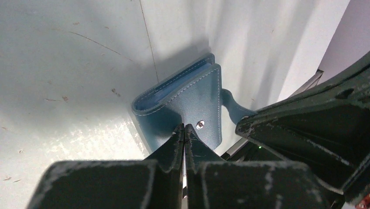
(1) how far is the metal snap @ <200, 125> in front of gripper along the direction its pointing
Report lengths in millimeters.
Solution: approximately 11 mm
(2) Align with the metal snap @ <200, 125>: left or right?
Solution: right
